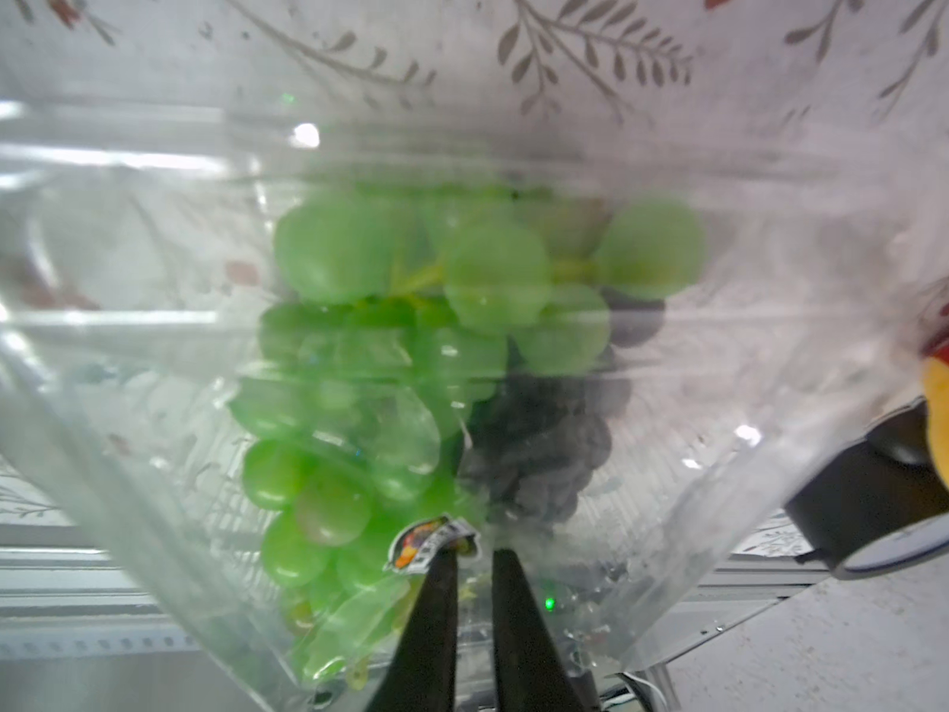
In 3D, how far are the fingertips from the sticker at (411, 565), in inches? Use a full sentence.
Distance from the claw tips to the sticker at (411, 565) is estimated at 0.7 in.
